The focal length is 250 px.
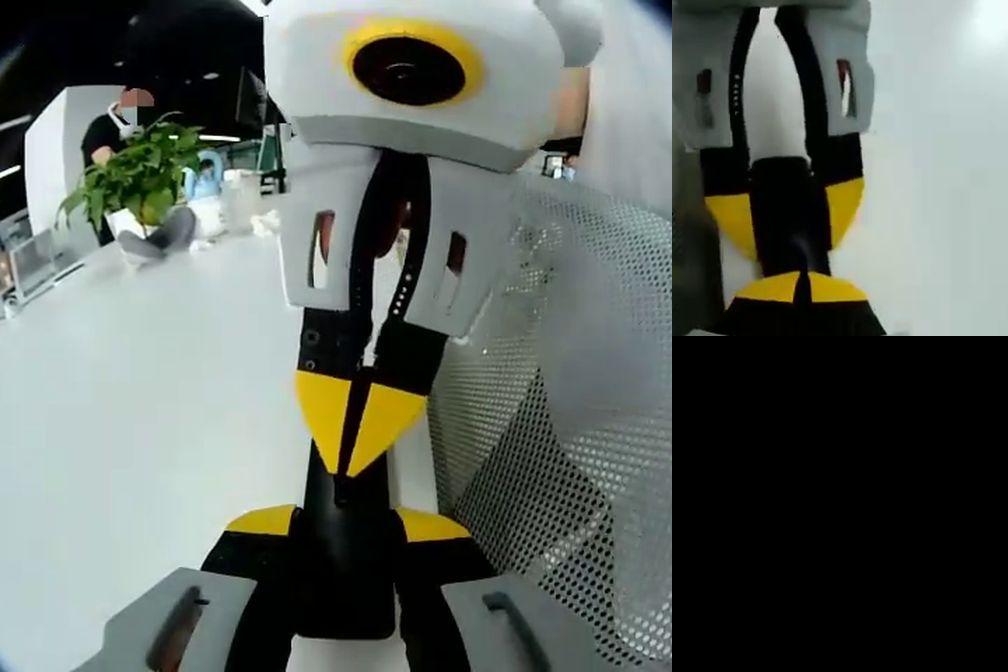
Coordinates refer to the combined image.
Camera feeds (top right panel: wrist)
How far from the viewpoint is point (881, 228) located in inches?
6.37

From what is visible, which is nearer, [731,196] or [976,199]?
[731,196]

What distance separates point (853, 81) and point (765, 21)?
0.181m

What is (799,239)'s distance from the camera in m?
0.124

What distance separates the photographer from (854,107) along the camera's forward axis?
0.358 ft

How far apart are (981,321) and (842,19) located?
0.225m

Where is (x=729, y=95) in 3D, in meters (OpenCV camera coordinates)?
(-0.043, -0.029, 0.090)

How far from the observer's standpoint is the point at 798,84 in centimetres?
19.2

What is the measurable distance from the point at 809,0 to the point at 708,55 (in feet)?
0.145

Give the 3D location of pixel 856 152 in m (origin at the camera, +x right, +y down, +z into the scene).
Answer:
(0.008, -0.007, 0.116)

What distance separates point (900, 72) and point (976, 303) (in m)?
0.218

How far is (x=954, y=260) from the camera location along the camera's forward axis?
0.165 metres

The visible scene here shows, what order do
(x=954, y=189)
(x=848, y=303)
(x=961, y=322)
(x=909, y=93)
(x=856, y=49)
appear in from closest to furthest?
1. (x=848, y=303)
2. (x=856, y=49)
3. (x=961, y=322)
4. (x=954, y=189)
5. (x=909, y=93)

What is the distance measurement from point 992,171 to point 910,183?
0.326 feet

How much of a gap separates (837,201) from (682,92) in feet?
0.280

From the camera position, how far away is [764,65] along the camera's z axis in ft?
0.631

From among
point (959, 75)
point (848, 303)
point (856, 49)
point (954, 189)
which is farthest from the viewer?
point (959, 75)

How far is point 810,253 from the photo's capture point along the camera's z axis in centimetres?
12.4

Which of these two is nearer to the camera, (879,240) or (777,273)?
(777,273)

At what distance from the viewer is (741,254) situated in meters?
0.133

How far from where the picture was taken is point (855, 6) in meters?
0.090

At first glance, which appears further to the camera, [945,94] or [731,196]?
[945,94]

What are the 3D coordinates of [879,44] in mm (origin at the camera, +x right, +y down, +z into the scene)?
(46, -129, 242)
